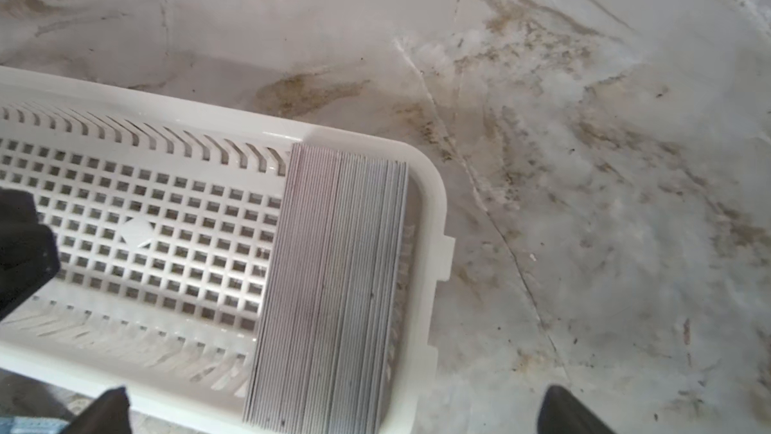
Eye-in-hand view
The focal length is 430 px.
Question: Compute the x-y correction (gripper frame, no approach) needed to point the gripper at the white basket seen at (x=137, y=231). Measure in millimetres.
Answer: 92 millimetres to the left and 31 millimetres down

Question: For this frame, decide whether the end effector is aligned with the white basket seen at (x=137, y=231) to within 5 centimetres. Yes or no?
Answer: no

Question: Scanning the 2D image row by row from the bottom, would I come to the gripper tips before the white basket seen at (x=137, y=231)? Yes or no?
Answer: yes

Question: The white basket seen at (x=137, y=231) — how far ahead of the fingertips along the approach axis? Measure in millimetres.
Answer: approximately 110 millimetres

